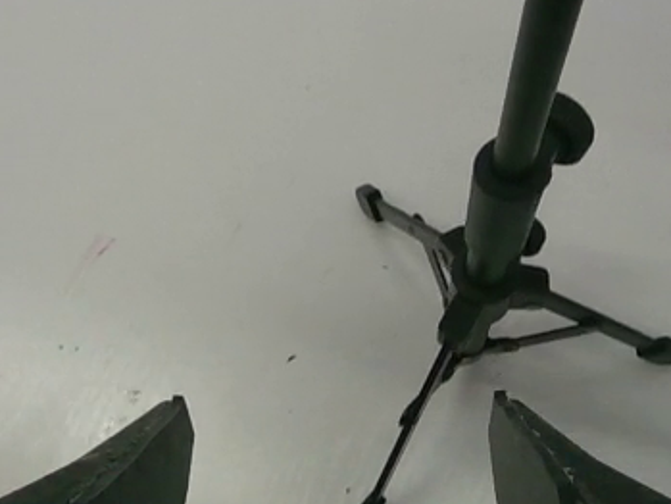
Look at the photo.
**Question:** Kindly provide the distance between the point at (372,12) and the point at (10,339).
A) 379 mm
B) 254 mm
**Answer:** B

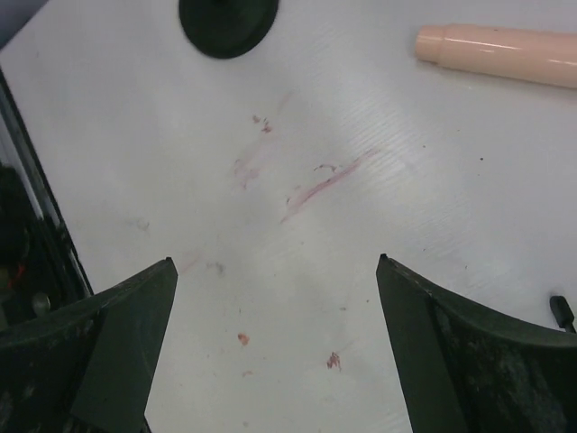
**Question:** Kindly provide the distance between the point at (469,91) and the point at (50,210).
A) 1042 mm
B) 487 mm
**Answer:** B

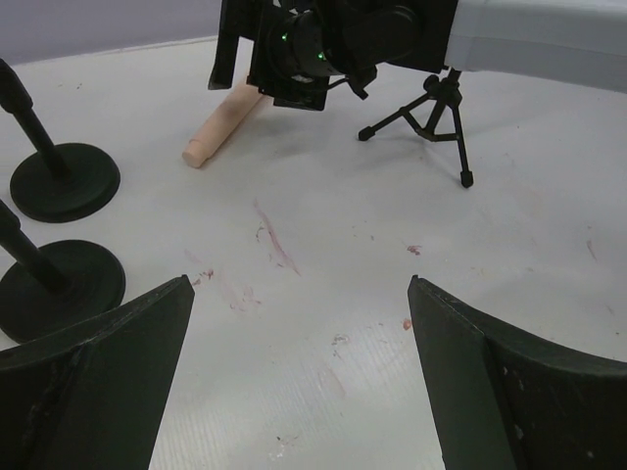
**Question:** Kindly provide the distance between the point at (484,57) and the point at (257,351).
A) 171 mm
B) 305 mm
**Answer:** B

